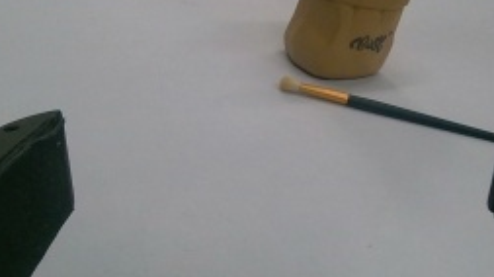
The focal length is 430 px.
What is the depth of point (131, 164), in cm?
21.4
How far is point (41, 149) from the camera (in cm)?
8.0
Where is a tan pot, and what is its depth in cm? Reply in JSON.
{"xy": [340, 28], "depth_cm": 30.2}
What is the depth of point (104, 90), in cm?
26.7
